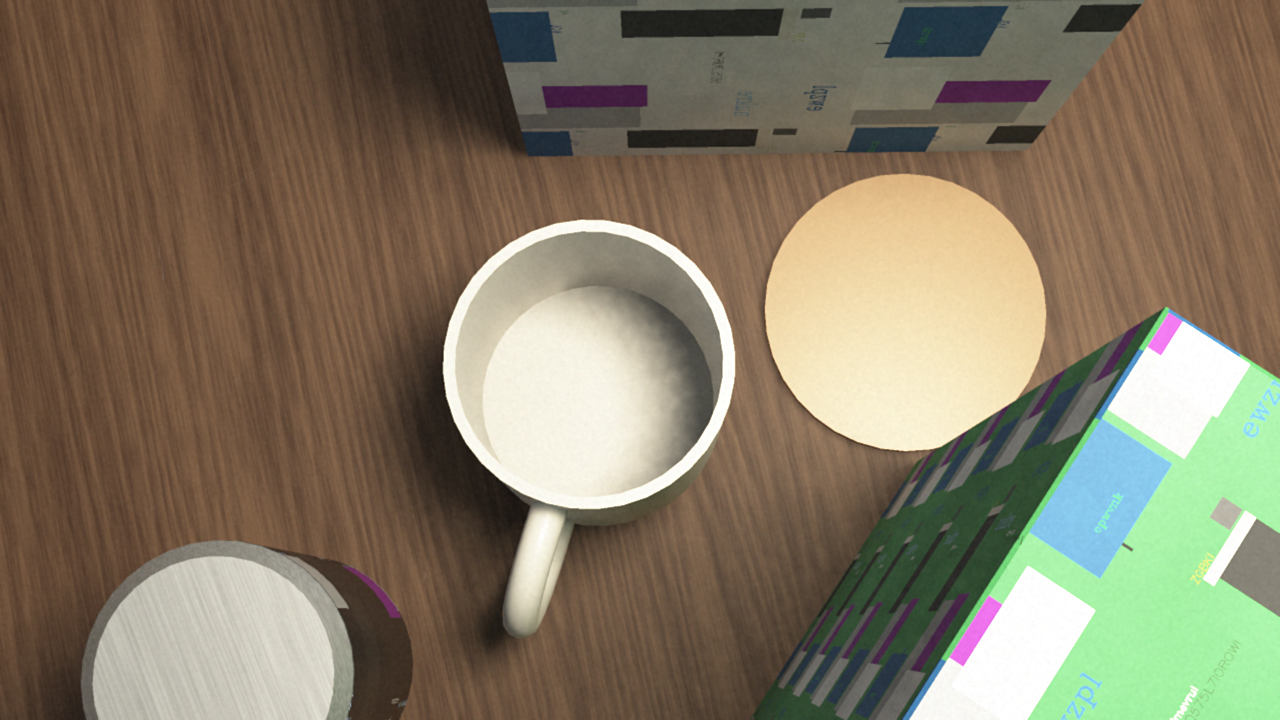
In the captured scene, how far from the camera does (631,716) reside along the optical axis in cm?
56.9

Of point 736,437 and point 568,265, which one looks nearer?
point 568,265

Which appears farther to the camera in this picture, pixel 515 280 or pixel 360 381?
pixel 360 381

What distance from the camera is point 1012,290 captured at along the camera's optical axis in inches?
22.92

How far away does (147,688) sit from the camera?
17.74 inches

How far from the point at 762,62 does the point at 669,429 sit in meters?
0.131

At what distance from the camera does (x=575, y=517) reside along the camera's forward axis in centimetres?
53.8

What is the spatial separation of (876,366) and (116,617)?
0.797ft

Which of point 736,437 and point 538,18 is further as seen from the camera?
point 736,437

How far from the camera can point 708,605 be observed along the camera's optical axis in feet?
1.881

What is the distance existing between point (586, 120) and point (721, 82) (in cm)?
5.3

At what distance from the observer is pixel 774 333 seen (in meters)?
0.581

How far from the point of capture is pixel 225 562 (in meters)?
0.455

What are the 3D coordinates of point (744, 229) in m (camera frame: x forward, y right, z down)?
(0.590, 0.033, -0.041)

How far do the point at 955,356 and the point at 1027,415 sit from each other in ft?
0.654

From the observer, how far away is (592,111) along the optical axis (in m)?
0.541

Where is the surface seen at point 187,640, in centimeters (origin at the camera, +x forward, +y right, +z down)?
(45.2, -10.9, 6.7)
